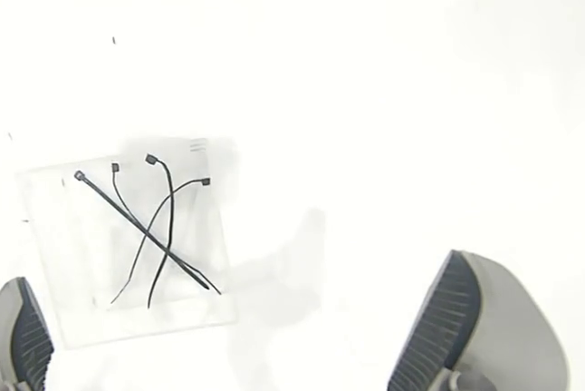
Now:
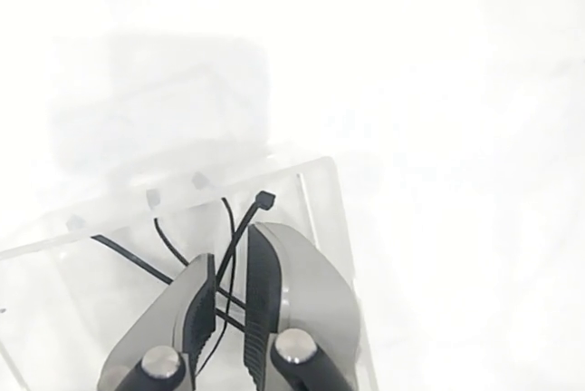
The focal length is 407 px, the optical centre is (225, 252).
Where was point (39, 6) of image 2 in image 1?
[89, 46]
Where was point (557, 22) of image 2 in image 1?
[356, 97]
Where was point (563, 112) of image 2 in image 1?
[362, 145]
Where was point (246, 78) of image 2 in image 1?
[194, 100]
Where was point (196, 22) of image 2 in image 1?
[171, 67]
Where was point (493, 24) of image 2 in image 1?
[324, 93]
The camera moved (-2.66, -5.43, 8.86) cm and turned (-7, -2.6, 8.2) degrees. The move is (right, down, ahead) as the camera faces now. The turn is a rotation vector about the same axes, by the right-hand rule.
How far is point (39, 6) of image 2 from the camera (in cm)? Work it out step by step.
Same point in image 1: (89, 46)
Lens distortion: small
Corrected for the turn = (89, 46) rotated by (7, 2.6, -8.2) degrees = (68, 5)
Parallax in x = 68 - 39 = 29 px
Pixels from centre = 68 - 225 = -157 px
Depth = (focal length × move right - pixels from centre × move ahead) / parallax = (407 × (-2.66) - (-157) × 8.86) / 29 = (-1082.62 - (-1391.02)) / 29 = 308.4 / 29 = 10.6 cm
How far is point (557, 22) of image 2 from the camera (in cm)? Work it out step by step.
Same point in image 1: (356, 97)
Lens distortion: small
Corrected for the turn = (356, 97) rotated by (7, 2.6, -8.2) degrees = (356, 14)
Parallax in x = 356 - 557 = -201 px
Pixels from centre = 356 - 225 = 131 px
Depth = (focal length × move right - pixels from centre × move ahead) / parallax = (407 × (-2.66) - 131 × 8.86) / (-201) = (-1082.62 - 1160.66) / (-201) = -2243.28 / (-201) = 11.2 cm
